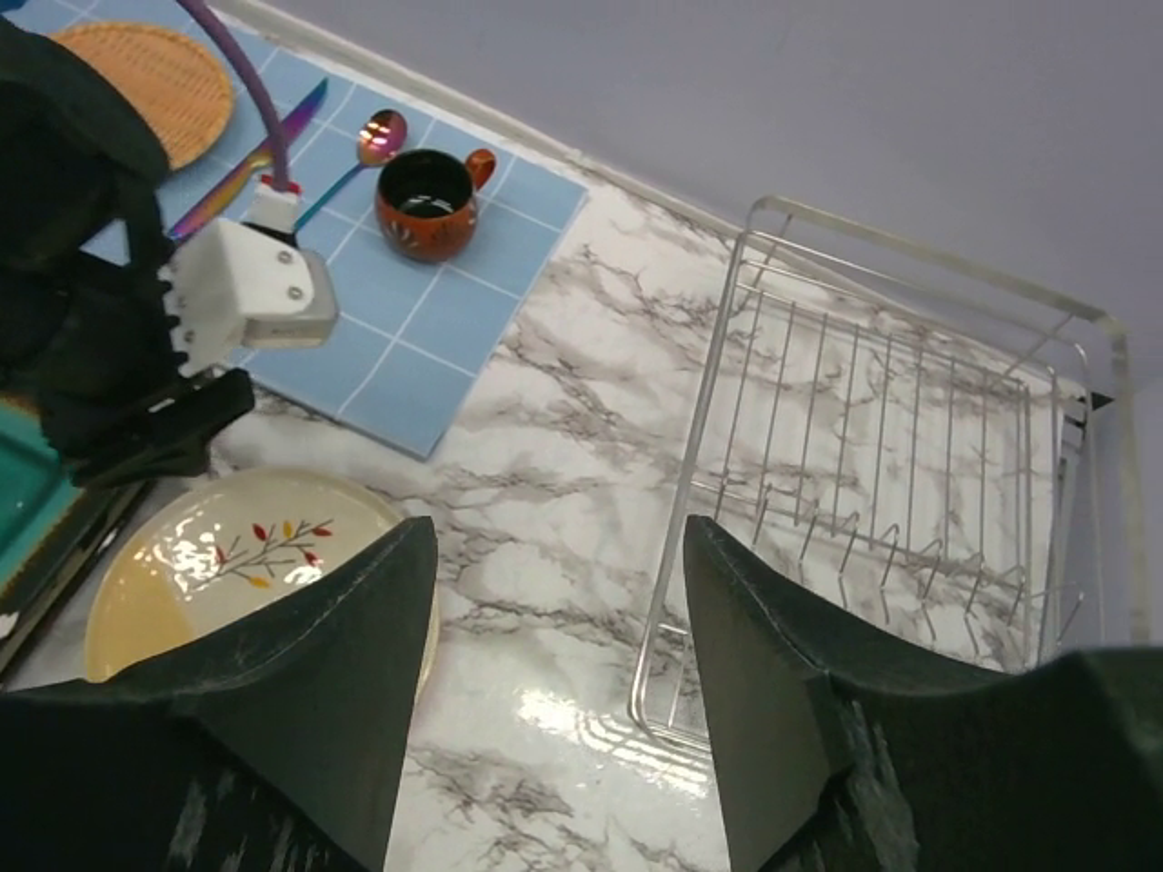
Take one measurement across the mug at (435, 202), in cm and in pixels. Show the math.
True size ≈ 8.8 cm
Edges: (435, 151), (435, 262)
Size in pixels = 262 - 151 = 111 px
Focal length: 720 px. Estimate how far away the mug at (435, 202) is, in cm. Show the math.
Depth = focal length × true size / size in pixels = 720 × 8.8 / 111 = 57.1 cm
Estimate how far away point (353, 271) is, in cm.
57.8
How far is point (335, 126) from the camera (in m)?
0.64
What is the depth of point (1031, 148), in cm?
50.2
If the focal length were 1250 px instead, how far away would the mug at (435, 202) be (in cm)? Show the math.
Depth = focal length × true size / size in pixels = 1250 × 8.8 / 111 = 99.1 cm
